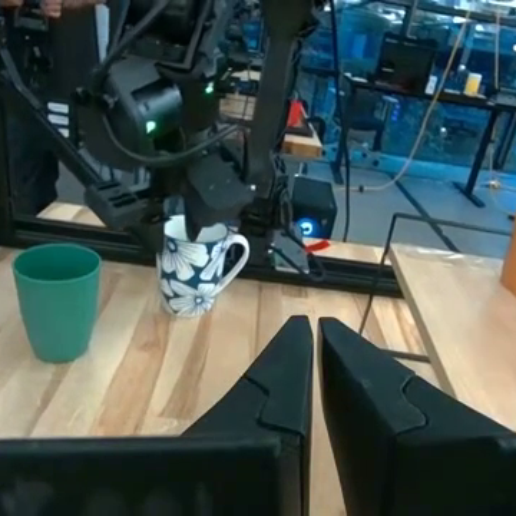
the cup estimated length	5 in
